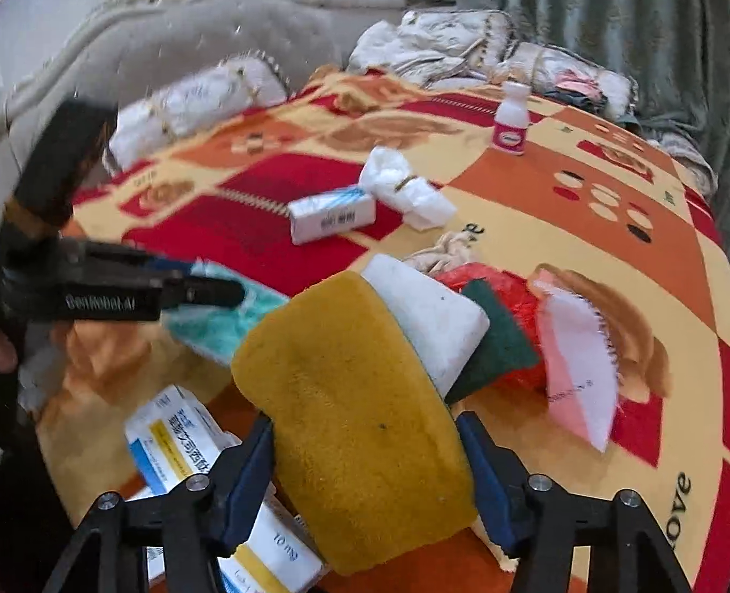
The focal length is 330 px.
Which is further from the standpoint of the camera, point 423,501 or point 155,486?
point 155,486

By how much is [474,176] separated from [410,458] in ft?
1.116

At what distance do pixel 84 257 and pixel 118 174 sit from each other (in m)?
0.786

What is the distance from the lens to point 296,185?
1.169 ft

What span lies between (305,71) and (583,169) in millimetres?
1209

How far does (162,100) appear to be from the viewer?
728 mm

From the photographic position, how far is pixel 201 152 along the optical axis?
0.620 metres

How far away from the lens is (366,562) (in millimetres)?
84

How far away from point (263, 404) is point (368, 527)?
5.8cm

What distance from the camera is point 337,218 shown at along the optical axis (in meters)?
0.272

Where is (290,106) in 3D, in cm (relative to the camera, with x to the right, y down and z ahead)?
(-18.7, -49.6, 73.5)

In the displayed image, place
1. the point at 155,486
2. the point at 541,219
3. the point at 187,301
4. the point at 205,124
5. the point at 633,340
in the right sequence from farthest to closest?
the point at 205,124, the point at 541,219, the point at 633,340, the point at 187,301, the point at 155,486

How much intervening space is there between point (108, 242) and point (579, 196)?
46.2cm

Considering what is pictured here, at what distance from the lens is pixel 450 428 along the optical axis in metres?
0.096

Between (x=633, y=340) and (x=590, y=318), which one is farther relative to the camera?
(x=633, y=340)

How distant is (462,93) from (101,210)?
2.807 feet

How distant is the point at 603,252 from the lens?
0.841ft

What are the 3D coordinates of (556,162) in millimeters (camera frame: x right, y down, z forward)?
(278, -206, 399)

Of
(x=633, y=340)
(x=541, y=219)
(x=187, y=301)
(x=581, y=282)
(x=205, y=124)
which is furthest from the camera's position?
(x=205, y=124)

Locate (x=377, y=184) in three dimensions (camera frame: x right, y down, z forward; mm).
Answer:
(10, -94, 265)

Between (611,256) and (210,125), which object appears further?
(210,125)

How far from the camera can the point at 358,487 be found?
91mm

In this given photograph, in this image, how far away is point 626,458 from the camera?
0.133 metres
